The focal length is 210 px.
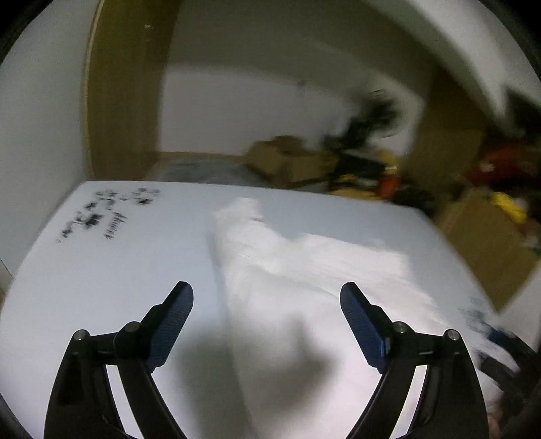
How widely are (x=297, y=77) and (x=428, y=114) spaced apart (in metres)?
1.520

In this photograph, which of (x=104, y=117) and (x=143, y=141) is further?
(x=143, y=141)

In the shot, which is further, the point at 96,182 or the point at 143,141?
the point at 143,141

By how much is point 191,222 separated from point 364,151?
163.1cm

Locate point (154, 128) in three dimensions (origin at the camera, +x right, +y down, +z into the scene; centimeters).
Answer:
(-91.0, -78.3, 136.0)

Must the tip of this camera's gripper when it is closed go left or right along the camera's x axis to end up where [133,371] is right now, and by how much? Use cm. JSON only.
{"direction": "left", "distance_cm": 4.1}

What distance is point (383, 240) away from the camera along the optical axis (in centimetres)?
52.8

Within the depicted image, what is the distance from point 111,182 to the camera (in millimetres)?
530

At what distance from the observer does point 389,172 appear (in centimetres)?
160.2

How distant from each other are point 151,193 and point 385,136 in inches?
71.58

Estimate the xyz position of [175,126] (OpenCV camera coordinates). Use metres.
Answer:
(-0.774, -0.835, 1.489)

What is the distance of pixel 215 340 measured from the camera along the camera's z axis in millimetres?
244

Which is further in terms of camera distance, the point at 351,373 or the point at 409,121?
the point at 409,121

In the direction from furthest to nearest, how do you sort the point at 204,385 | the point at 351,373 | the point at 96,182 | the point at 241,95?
the point at 241,95, the point at 96,182, the point at 351,373, the point at 204,385

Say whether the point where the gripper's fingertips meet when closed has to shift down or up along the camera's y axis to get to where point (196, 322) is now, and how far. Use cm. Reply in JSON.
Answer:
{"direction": "down", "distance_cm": 10.4}

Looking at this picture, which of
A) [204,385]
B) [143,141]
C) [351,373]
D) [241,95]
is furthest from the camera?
[241,95]

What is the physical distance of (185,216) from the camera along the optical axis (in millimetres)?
458

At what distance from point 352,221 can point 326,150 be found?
129.1cm

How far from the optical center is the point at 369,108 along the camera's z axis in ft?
4.497

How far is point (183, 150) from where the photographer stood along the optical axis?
1.641 meters

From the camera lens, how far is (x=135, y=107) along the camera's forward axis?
0.897 meters

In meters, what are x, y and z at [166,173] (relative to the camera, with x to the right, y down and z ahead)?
(-0.741, -0.381, 1.354)

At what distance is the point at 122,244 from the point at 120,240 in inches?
0.61

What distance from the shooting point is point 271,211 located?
0.525 m

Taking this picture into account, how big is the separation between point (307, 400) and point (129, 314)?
286 mm

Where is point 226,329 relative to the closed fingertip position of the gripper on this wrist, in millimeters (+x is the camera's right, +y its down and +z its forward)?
(-58, 111, 131)

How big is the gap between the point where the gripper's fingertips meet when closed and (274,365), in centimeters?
18.3
